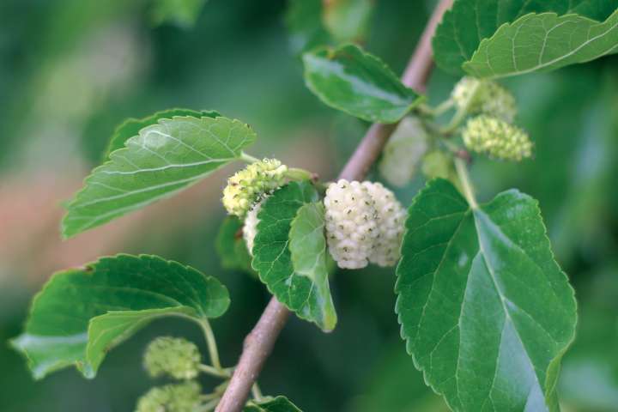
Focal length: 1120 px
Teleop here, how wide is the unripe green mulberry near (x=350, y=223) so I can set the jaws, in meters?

around 0.011 m

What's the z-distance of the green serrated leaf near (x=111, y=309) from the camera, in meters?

around 0.262 m

